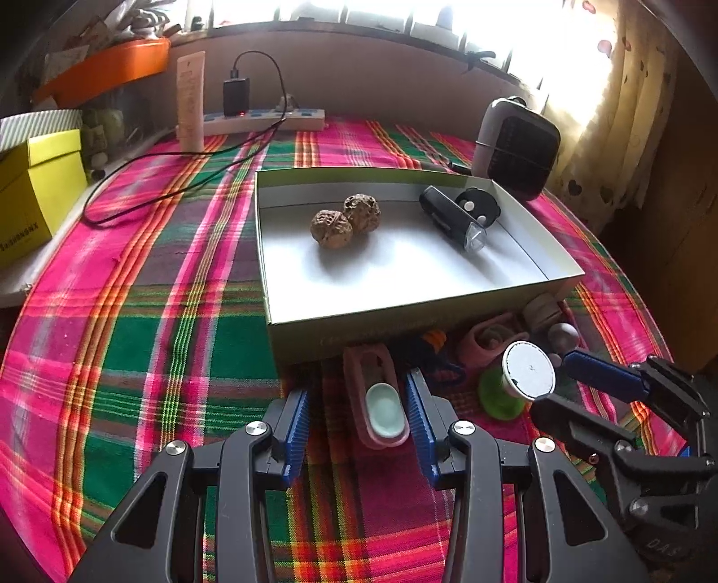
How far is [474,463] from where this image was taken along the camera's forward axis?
0.201ft

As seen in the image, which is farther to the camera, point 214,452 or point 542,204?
point 542,204

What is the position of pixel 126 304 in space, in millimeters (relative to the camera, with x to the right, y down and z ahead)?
(-150, 0, 133)

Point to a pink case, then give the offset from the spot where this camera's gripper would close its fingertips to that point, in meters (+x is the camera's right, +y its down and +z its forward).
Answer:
(359, 398), offset (0.000, 0.002, -0.025)

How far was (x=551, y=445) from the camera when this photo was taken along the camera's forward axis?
0.203ft

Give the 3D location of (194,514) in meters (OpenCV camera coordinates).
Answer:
(-0.045, 0.058, 0.049)

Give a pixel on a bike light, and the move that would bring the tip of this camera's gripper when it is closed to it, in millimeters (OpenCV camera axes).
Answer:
(453, 215), offset (76, -106, 74)

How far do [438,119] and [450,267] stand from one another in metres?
0.534

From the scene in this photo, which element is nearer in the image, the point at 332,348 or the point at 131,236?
the point at 332,348

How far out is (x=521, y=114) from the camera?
0.235m

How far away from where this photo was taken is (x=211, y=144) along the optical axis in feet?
1.029

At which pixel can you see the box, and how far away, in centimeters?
(557,287), 16.5 centimeters

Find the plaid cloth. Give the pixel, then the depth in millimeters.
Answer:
(134, 314), 130 millimeters

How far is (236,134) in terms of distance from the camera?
34.2 centimetres

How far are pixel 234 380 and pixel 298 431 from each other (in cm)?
5.5

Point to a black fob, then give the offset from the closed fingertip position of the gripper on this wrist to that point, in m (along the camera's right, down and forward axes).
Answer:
(478, 204), offset (0.112, -0.128, 0.100)

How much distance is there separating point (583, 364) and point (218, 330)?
202 mm

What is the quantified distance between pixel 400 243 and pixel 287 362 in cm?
12.5

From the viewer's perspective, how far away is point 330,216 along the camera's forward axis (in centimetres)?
17.2

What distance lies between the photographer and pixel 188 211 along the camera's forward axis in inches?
7.84

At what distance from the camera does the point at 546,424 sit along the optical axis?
9.2cm

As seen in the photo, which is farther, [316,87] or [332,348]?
[316,87]
